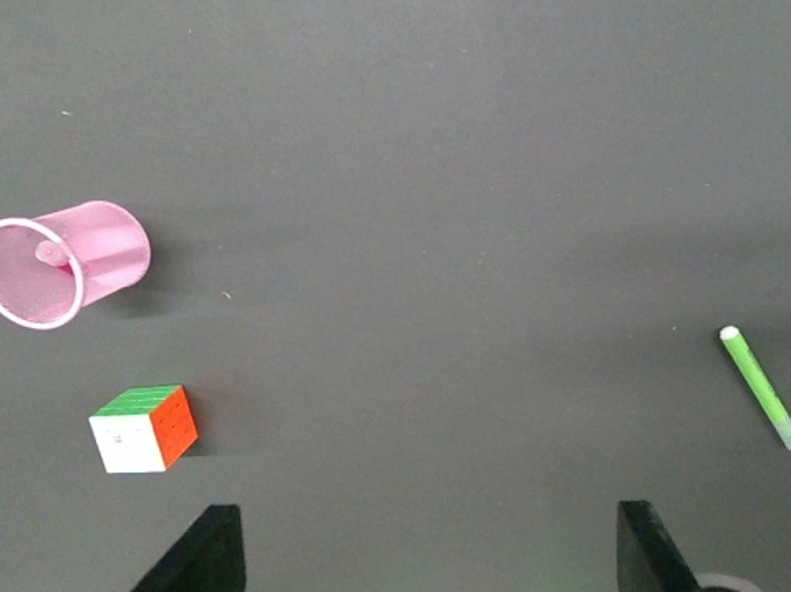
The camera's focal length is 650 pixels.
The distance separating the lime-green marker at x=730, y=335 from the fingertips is 43.7 centimetres.
